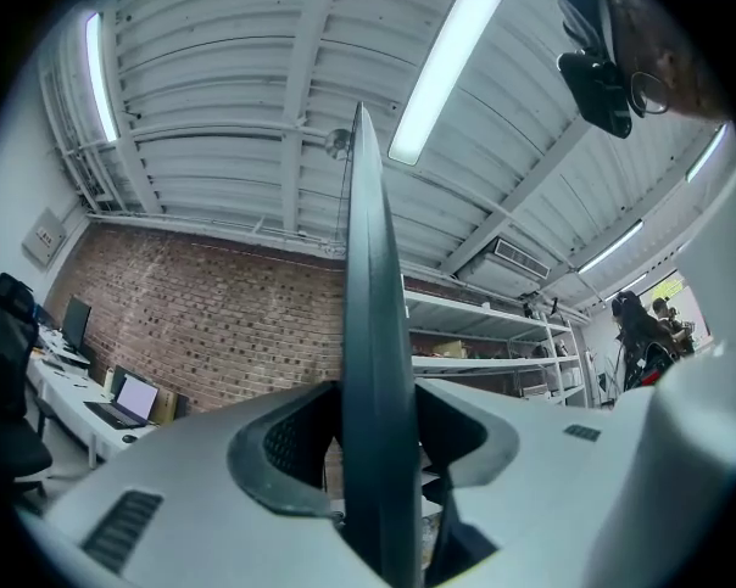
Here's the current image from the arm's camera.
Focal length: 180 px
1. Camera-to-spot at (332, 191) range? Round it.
159 cm.
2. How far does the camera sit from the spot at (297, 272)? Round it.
171 cm.
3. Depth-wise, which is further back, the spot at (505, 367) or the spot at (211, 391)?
The spot at (505, 367).
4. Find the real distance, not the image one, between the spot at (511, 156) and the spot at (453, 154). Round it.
53 cm.
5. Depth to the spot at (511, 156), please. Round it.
110 cm.
